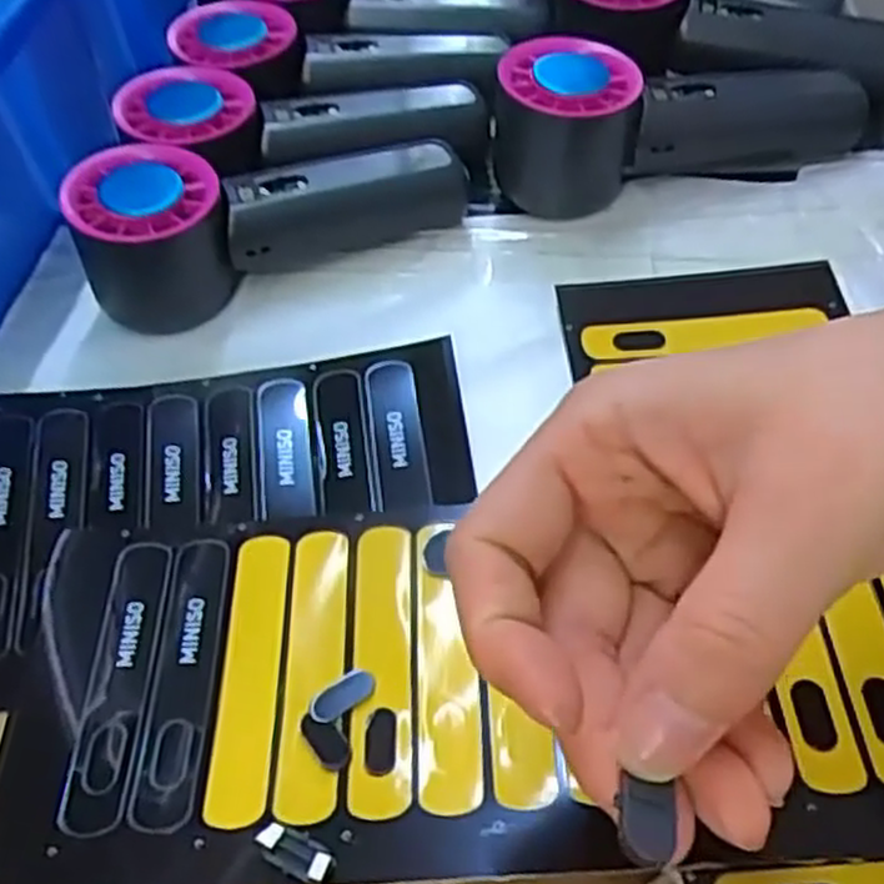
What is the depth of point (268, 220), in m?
0.347
